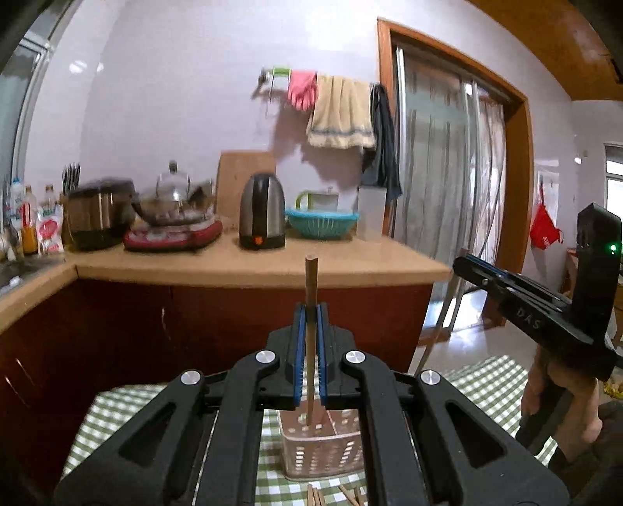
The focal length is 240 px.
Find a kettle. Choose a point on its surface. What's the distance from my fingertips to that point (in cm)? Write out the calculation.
Where the fingertips would meet: pixel (310, 313), depth ≈ 13.1 cm
Kettle: pixel (263, 202), depth ≈ 65.9 cm
Ahead = object depth - fingertip depth = 65.9 - 13.1 = 52.8 cm
Right of the fingertips ≈ -13.5 cm
Down from the fingertips ≈ -17.1 cm
Straight-line distance = √(ahead² + right² + down²) = √(52.8² + (-13.5)² + (-17.1)²) = 57.1 cm
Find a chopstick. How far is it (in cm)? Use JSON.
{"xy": [312, 269], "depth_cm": 10.9}
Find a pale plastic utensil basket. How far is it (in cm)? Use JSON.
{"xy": [325, 448], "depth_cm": 19.8}
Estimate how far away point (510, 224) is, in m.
1.544
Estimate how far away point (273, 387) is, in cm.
6.4
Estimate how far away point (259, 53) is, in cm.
87.0
